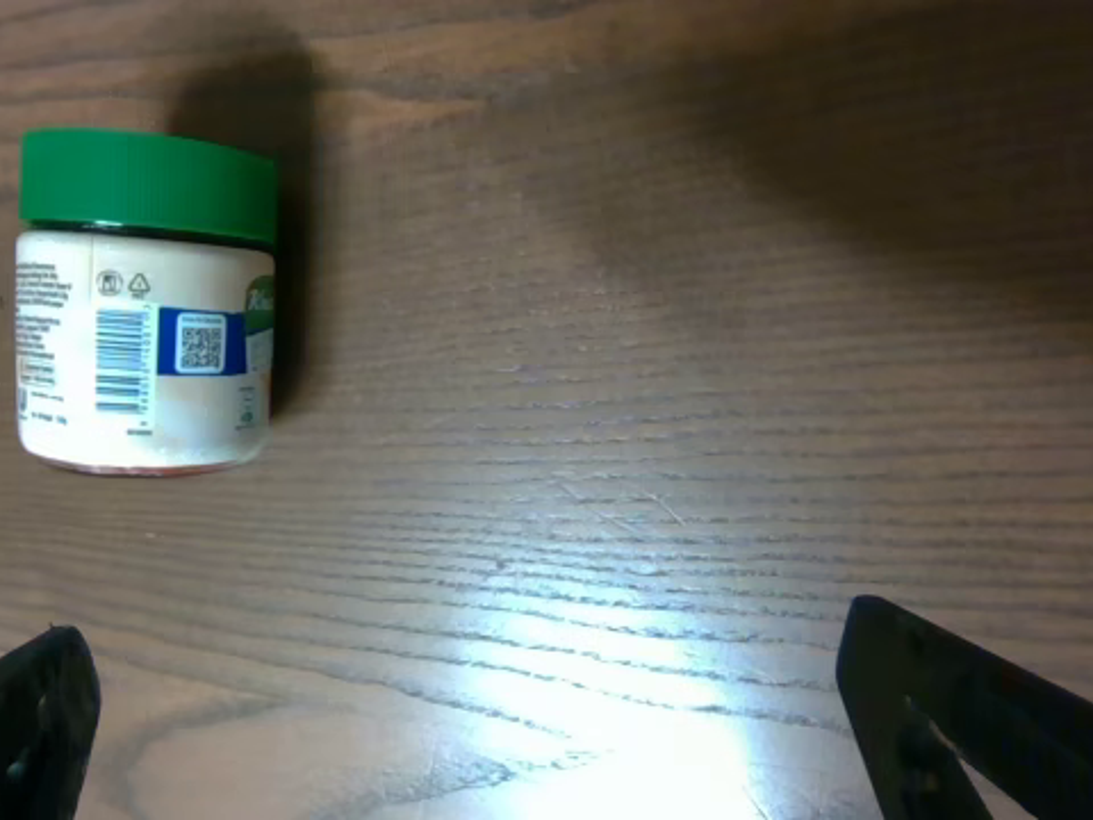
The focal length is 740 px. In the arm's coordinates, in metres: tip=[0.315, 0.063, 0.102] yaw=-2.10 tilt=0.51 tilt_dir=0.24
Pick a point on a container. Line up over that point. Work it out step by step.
Container: at (149, 206)
Spot straight below the gripper: (603, 507)
Offset right in the image ~ -0.098 m
Offset up in the image ~ 0.077 m
Image right, in the arm's axes = (cos(yaw), sin(yaw)) = (cos(-2.10), sin(-2.10)) = (-0.505, -0.863)
Image up, in the arm's axes = (-sin(yaw), cos(yaw)) = (0.863, -0.505)
Move = offset right * image right + offset up * image up = -0.098 * (-0.505, -0.863) + 0.077 * (0.863, -0.505) = (0.116, 0.046) m
Goal = tip + move = (0.315, 0.063) + (0.116, 0.046) = (0.431, 0.109) m
Distance to move = sqrt(0.116**2 + 0.046**2) = 0.125 m
Lined up already (within 0.02 m)? 0.125 >= 0.02, so no
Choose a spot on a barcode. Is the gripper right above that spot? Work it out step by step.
Barcode: at (124, 326)
Spot straight below the gripper: (603, 507)
Offset right in the image ~ -0.104 m
Offset up in the image ~ 0.048 m
Image right, in the arm's axes = (cos(yaw), sin(yaw)) = (cos(-2.10), sin(-2.10)) = (-0.505, -0.863)
Image up, in the arm's axes = (-sin(yaw), cos(yaw)) = (0.863, -0.505)
Move = offset right * image right + offset up * image up = -0.104 * (-0.505, -0.863) + 0.048 * (0.863, -0.505) = (0.094, 0.066) m
Goal = tip + move = (0.315, 0.063) + (0.094, 0.066) = (0.409, 0.129) m
Distance to move = sqrt(0.094**2 + 0.066**2) = 0.115 m
Lined up (within 0.02 m)? 0.115 >= 0.02, so no
